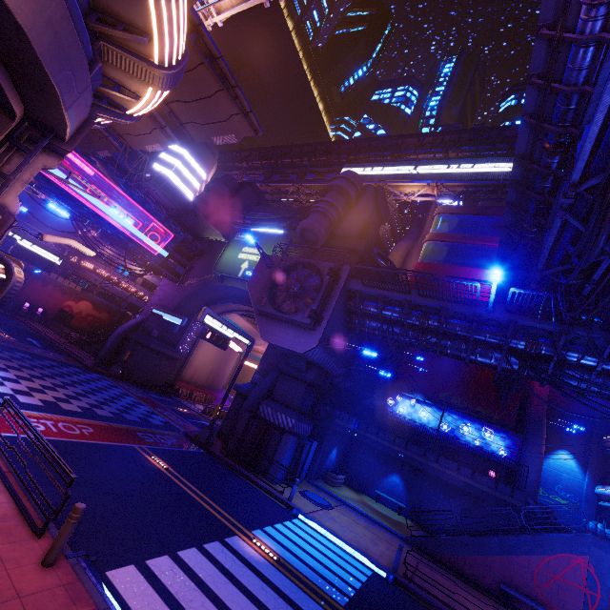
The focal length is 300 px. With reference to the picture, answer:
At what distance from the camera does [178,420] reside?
22.9 metres

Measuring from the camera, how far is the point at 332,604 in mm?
9008

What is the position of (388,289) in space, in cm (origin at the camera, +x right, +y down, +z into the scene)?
(484, -91, 1772)

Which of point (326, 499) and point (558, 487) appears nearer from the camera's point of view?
point (326, 499)

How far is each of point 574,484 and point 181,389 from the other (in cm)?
4102

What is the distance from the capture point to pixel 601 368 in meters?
13.4

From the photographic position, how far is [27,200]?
45.0 meters

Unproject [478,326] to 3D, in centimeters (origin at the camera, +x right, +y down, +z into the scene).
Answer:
(911, 112, 1598)

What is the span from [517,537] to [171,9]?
2387cm

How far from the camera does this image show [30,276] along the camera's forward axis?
39.6m

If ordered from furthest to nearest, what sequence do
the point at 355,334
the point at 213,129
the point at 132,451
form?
the point at 355,334
the point at 132,451
the point at 213,129

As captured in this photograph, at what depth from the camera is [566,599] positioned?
47.1ft

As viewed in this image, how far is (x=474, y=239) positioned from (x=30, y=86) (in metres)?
43.6

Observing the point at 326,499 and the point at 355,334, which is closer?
the point at 326,499

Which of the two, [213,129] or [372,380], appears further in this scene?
[372,380]

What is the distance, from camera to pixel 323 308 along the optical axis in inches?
715

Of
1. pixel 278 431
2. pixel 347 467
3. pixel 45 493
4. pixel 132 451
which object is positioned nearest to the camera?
pixel 45 493

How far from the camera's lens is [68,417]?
13984mm

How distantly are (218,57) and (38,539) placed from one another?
12919 millimetres

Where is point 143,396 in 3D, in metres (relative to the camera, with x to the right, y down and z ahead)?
(-13.76, 7.75, 25.98)

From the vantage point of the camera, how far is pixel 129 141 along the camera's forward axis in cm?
1523

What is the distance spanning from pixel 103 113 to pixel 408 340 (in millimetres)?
16756

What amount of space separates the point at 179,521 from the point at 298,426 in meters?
10.3
